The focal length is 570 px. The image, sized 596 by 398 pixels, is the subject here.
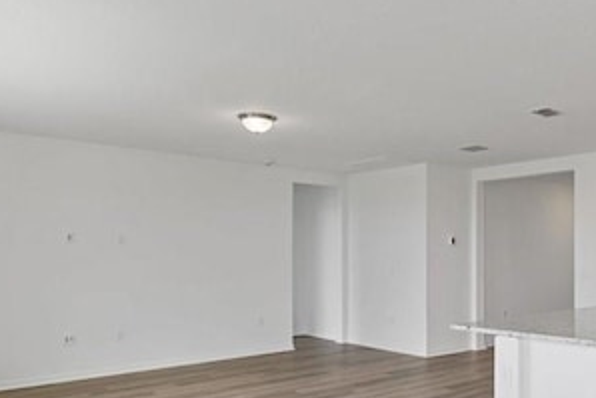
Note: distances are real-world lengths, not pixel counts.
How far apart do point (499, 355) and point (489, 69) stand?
189cm

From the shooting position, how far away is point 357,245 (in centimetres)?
890

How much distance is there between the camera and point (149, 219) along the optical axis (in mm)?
7385

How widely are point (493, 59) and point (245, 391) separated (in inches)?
162

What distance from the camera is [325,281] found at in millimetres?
9462

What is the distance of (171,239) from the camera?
7.52 meters

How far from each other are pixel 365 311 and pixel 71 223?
4.18 meters

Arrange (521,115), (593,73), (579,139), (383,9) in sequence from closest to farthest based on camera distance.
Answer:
1. (383,9)
2. (593,73)
3. (521,115)
4. (579,139)

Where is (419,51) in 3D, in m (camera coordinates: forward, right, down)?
(3.49, 0.75, -0.89)

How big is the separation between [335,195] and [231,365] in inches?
129

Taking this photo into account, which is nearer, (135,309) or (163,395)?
(163,395)

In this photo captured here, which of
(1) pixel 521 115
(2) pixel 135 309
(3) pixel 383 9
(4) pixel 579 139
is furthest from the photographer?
(2) pixel 135 309

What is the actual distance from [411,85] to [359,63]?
60cm

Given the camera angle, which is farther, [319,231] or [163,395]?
[319,231]

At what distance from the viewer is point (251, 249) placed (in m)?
8.12

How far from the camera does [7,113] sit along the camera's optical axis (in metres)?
5.69

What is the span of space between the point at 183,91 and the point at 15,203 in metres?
3.00

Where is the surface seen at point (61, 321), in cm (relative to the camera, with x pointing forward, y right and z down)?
(673, -256, 138)

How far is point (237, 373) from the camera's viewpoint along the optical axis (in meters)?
6.82

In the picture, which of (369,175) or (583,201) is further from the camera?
(369,175)

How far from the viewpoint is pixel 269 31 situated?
3.32 meters

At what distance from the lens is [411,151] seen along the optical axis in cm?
685

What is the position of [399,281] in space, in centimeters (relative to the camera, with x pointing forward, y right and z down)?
(805, 148, 120)
